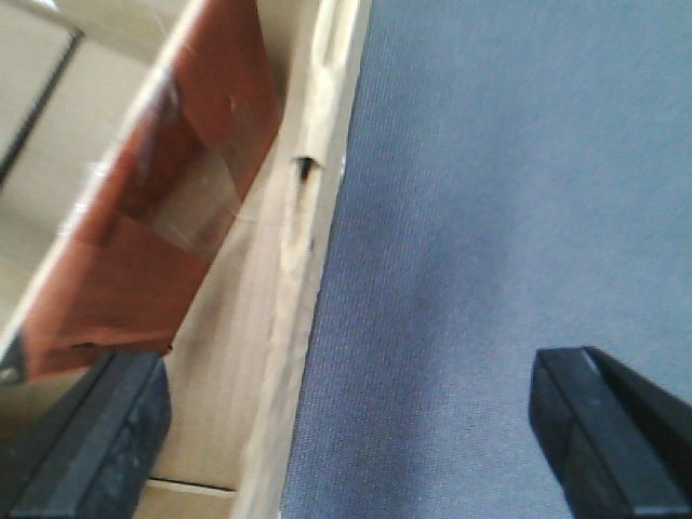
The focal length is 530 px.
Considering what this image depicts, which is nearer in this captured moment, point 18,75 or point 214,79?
point 214,79

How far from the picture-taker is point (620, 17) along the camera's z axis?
13.07 inches

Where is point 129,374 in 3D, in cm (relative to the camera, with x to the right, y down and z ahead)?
(-3.9, 2.4, 9.7)

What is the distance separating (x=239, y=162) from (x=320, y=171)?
152 millimetres

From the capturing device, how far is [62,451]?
78mm

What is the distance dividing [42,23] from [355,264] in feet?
0.795

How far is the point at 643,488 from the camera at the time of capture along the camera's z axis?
0.072 metres

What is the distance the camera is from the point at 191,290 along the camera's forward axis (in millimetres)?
282

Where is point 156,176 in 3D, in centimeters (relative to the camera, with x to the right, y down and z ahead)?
(-6.1, -2.1, 17.2)

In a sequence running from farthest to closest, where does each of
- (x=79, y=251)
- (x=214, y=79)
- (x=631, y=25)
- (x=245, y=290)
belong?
(x=631, y=25)
(x=245, y=290)
(x=214, y=79)
(x=79, y=251)

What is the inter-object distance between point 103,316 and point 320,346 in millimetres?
142

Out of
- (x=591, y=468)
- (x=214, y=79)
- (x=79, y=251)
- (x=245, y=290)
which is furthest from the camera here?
(x=245, y=290)

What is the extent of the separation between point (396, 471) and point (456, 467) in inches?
1.26

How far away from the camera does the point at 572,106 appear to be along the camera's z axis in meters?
0.322

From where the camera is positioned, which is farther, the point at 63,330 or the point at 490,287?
the point at 490,287

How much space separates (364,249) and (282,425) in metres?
0.149

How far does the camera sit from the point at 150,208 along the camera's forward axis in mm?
178

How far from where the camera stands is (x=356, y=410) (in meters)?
0.291

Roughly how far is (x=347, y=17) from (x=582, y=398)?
0.342 ft

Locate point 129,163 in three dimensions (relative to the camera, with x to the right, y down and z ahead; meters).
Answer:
(-0.062, -0.023, 0.154)

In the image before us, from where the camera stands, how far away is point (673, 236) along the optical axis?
310mm

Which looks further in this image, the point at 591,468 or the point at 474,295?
the point at 474,295

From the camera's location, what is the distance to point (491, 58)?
1.074 feet
